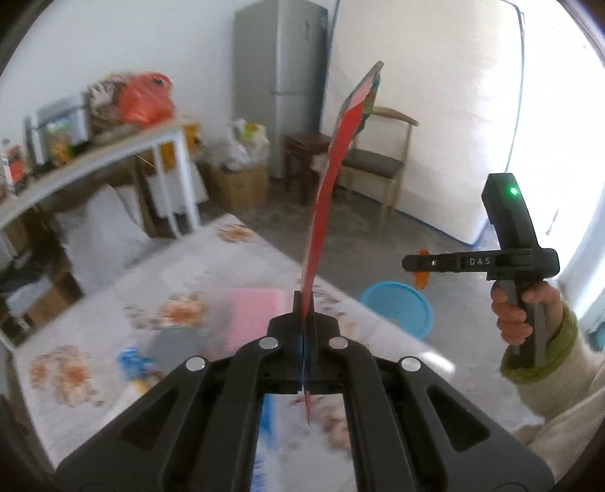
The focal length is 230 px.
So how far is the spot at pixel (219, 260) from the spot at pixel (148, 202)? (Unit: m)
1.27 meters.

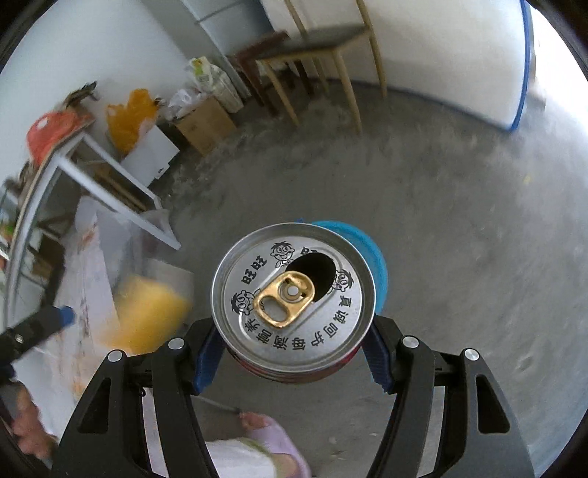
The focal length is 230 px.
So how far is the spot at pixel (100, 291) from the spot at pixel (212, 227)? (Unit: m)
0.67 meters.

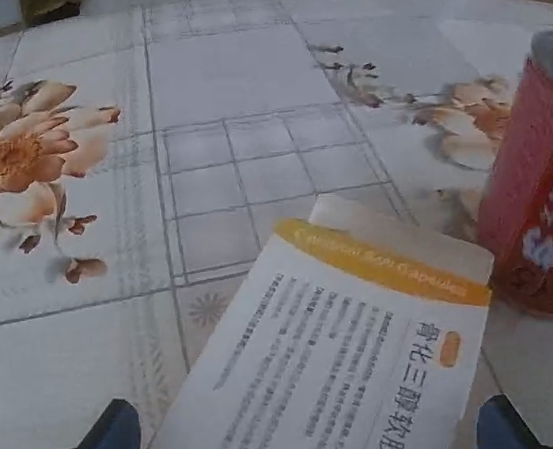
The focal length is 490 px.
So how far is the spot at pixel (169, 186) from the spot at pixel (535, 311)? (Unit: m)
0.16 meters.

